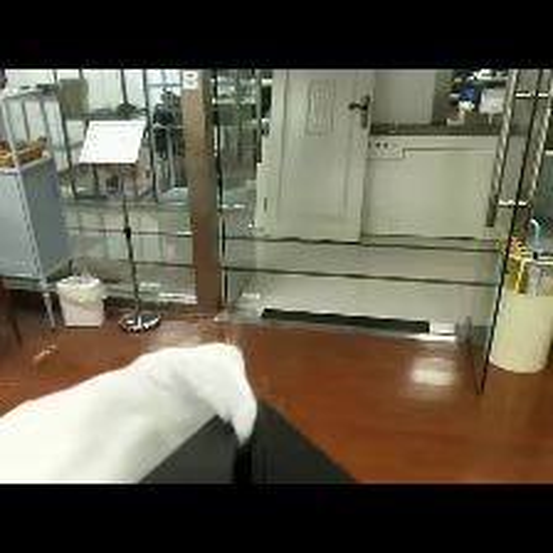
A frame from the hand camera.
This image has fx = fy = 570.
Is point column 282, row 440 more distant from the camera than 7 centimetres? Yes.
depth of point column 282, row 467 Roughly 14.0 centimetres.
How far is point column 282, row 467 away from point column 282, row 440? Roughly 1.7 centimetres.
